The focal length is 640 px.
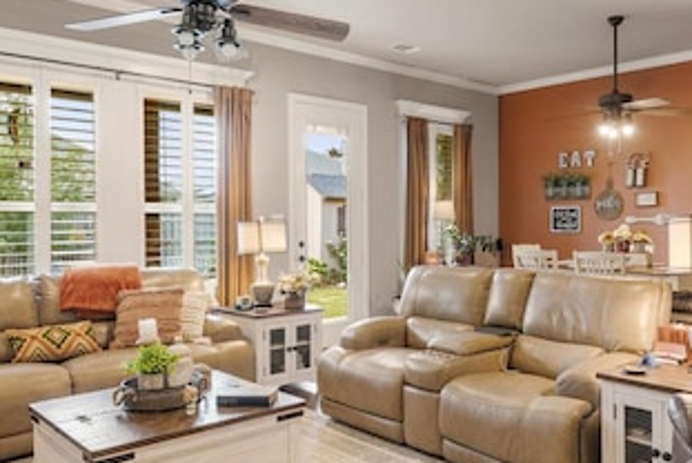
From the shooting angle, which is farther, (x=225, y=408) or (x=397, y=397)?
(x=397, y=397)

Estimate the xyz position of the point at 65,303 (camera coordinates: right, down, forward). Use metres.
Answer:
(-1.80, 0.47, 4.56)

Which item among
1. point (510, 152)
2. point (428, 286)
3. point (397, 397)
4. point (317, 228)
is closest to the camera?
point (397, 397)

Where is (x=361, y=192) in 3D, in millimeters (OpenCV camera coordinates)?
(199, -400, 6591)

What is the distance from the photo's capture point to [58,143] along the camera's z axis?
4.96 m

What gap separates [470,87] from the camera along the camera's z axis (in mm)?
7687

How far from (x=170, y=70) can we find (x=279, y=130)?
1041 millimetres

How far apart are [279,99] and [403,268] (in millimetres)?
2246

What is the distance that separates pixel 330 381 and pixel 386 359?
445 mm

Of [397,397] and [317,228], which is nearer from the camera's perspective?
[397,397]

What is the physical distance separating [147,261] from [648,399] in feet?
13.1

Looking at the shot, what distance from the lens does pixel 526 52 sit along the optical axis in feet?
20.6

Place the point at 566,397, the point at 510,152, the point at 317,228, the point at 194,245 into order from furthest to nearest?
the point at 317,228
the point at 510,152
the point at 194,245
the point at 566,397

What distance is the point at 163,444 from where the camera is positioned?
276cm

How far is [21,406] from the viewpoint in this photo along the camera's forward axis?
3.80 m

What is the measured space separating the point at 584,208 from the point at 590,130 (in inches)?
35.3

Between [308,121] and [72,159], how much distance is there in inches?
81.9

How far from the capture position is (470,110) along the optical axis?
7.70 metres

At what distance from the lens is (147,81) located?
5.26 metres

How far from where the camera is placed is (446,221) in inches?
291

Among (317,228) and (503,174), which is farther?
(317,228)

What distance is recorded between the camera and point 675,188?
6.23 m

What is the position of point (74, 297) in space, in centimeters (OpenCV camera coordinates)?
(-174, 43, 456)
